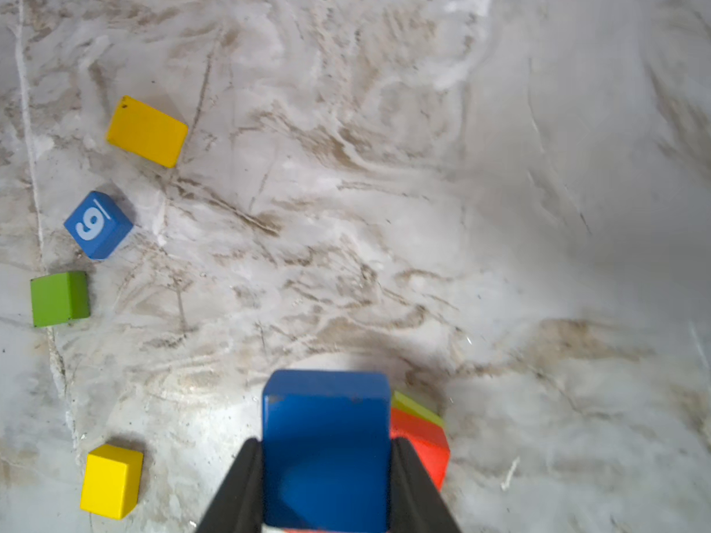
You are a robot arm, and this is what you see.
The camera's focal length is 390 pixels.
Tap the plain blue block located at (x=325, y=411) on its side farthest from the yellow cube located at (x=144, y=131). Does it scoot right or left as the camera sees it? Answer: left
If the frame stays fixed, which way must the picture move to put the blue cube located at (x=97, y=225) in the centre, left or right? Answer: right
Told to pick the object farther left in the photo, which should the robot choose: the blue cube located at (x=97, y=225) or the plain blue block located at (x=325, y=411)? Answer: the blue cube
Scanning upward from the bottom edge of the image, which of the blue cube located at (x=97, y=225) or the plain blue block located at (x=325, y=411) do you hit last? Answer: the blue cube
